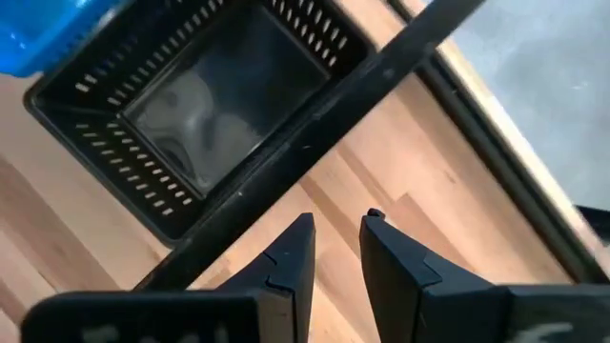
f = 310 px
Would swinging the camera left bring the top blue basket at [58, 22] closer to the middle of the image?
yes
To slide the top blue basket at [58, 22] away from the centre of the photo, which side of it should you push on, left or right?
right
